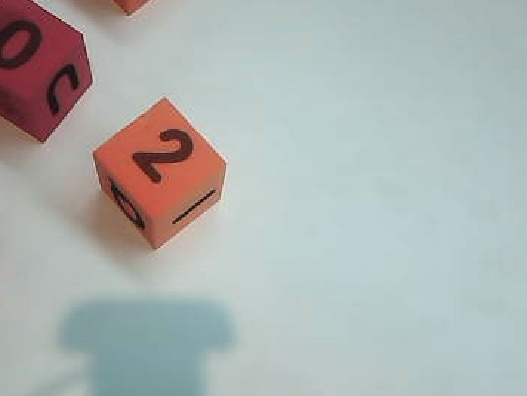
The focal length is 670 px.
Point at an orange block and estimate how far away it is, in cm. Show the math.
Position in the image: (159, 169)
Endpoints: (122, 129), (199, 216)
Size in pixels = sqrt((199 - 122)**2 + (216 - 129)**2) = 116 px
Actual size ~ 6.5 cm
Depth = focal length * actual size / size in pixels = 670 * 6.5 / 116 = 37.5 cm
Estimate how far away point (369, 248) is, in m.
0.397
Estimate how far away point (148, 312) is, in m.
0.379
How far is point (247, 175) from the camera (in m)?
0.405
